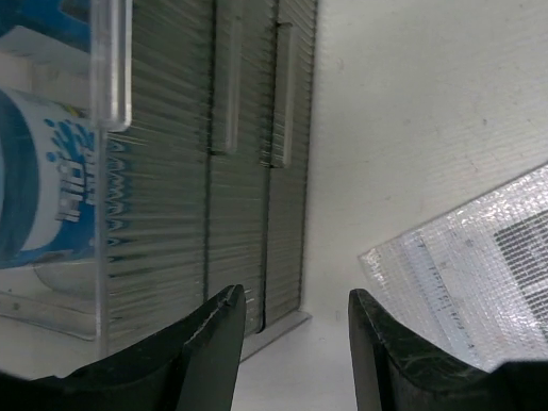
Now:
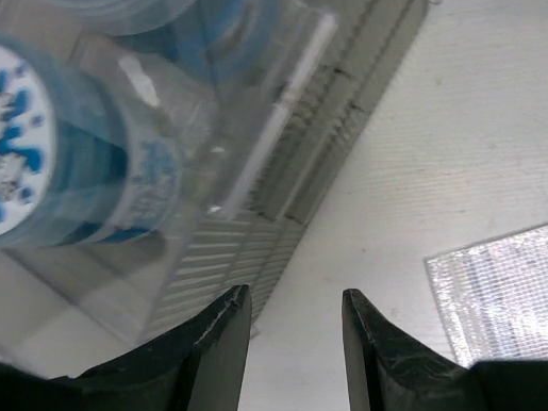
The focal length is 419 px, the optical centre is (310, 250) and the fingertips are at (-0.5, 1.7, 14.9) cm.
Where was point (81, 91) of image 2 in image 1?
out of view
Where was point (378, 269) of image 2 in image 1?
[312, 275]
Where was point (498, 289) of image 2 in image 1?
[438, 276]
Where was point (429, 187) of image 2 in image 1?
[350, 179]
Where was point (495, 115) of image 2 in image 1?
[405, 88]
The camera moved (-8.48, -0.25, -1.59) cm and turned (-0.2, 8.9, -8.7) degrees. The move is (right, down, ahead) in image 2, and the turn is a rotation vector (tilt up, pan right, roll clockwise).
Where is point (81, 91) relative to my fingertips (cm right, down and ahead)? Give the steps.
Match in image 1: out of view, so can't triangulate
Depth by eye ≈ 13.5 cm
Right of the camera = (x − centre x) × depth ÷ focal length = (81 − 310) × 13.5 ÷ 419 = -7.4 cm
Down from the camera = (y − centre y) × depth ÷ focal length = (91 − 250) × 13.5 ÷ 419 = -5.1 cm
Offset = (right, down, depth) − fingertips = (-7.4, -5.1, 13.5) − (-0.5, 1.7, 14.9) = (-6.9, -6.8, -1.4) cm
Between the fingers? no
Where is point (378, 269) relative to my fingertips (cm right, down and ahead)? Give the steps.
Match in image 1: (312, 275)
Lens distortion: small
Corrected for the turn = (312, 275) rotated by (0.2, -8.9, 8.7) degrees = (243, 269)
Disparity in x = 243 − 378 = -135 px
Pixels from centre = 243 − 310 = -67 px
Depth = (focal length × move right − pixels from centre × move ahead) ÷ disparity = (419 × (-8.48) − (-67) × (-1.59)) ÷ (-135) = (-3553.12 − 106.53) ÷ (-135) = -3659.65 ÷ (-135) = 27.1 cm
Right of the camera = (x − centre x) × depth ÷ focal length = (378 − 310) × 27.1 ÷ 419 = 4.4 cm
Down from the camera = (y − centre y) × depth ÷ focal length = (269 − 250) × 27.1 ÷ 419 = 1.2 cm
Offset = (right, down, depth) − fingertips = (4.4, 1.2, 27.1) − (-0.5, 1.7, 14.9) = (4.9, -0.5, 12.2) cm
Between the fingers? no
